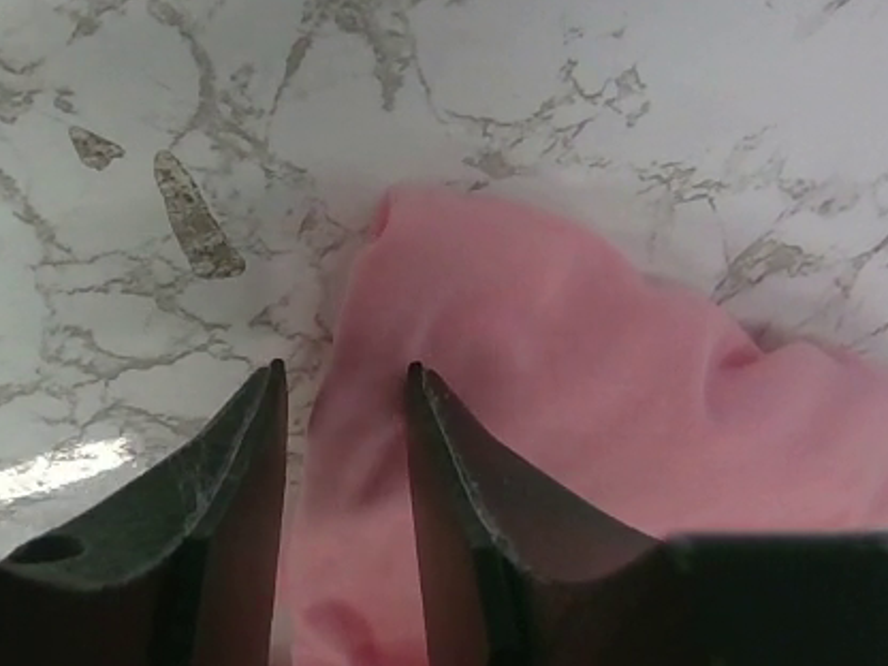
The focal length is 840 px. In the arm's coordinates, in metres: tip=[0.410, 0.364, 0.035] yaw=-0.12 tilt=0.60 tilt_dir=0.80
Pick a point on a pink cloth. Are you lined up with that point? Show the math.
Pink cloth: pixel (617, 378)
Going straight down, the gripper lands at: (340, 384)
Offset right in the picture ≈ 0.051 m
Offset up in the picture ≈ -0.004 m
Picture right, in the arm's axes = (cos(yaw), sin(yaw)) = (cos(-0.12), sin(-0.12)) = (0.993, -0.120)
Picture up, in the arm's axes = (-sin(yaw), cos(yaw)) = (0.120, 0.993)
Move = offset right × picture right + offset up × picture up = 0.051 × (0.993, -0.120) + (-0.004) × (0.120, 0.993) = (0.050, -0.010) m
New position = tip + move = (0.410, 0.364) + (0.050, -0.010) = (0.460, 0.354) m
Distance to move = √(0.050² + (-0.010)²) = 0.051 m
Lined up (within 0.02 m)? 0.051 ≥ 0.02, so no
